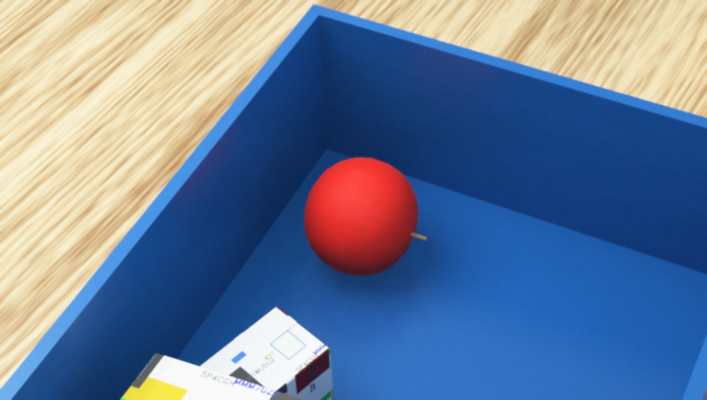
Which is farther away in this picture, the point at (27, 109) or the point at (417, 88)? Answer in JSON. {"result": "point at (27, 109)"}
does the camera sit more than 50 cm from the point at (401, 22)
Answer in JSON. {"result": true}
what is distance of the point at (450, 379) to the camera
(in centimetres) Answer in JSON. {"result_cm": 74.1}
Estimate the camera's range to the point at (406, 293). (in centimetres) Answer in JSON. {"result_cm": 78.6}
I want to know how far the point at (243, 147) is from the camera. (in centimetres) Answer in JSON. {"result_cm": 74.8}
